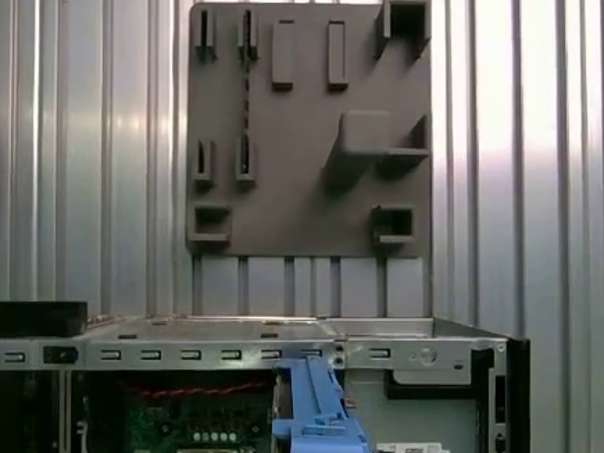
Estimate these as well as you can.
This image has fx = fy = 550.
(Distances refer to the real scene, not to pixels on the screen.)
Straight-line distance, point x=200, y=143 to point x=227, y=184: 39 mm.
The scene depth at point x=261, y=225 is 463 mm.
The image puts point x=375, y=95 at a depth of 477 mm.
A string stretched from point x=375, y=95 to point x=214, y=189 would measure 158 mm.
